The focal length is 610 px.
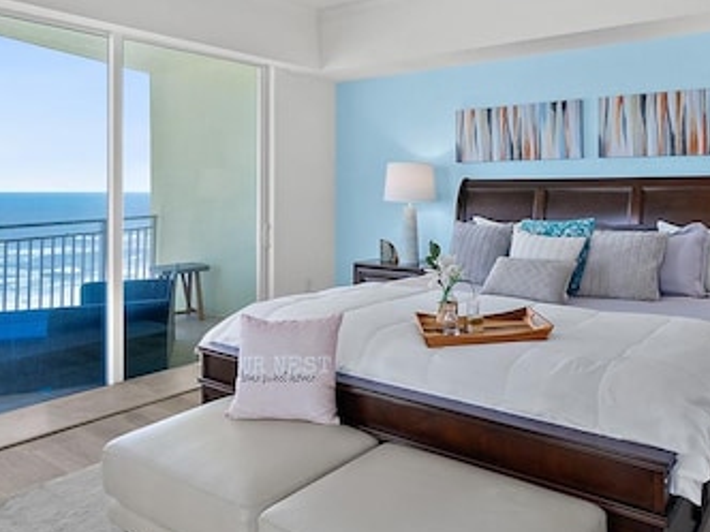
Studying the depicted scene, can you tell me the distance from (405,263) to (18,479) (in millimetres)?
2824

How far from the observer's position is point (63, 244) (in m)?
4.24

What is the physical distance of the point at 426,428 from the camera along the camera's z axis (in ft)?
7.53

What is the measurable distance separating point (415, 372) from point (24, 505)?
5.89 feet

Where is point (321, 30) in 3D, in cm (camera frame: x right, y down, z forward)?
(-27, -204, 519)

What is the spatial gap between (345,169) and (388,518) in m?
4.33

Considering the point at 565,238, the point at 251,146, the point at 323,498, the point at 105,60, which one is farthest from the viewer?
the point at 251,146

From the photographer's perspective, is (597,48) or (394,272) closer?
(597,48)

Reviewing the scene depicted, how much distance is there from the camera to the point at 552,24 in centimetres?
370

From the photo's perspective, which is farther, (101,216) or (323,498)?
(101,216)

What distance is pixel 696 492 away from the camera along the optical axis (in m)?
1.66

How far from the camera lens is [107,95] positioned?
426 centimetres

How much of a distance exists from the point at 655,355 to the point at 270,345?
1.43 metres

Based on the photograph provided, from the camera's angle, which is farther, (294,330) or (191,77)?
(191,77)

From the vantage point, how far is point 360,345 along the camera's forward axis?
256cm

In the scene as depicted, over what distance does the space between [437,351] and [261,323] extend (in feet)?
2.37

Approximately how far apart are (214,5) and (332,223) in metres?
2.21

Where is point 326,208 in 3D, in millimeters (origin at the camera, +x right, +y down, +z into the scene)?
(-235, -559, 5805)

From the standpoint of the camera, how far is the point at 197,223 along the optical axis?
4865 millimetres

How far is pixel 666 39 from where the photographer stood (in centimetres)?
355

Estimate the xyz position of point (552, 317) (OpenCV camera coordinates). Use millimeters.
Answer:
(892, 229, 2650)

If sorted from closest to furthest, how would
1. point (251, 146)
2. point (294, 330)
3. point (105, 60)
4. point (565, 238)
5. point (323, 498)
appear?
point (323, 498) < point (294, 330) < point (565, 238) < point (105, 60) < point (251, 146)

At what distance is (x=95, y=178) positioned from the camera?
4.28 metres
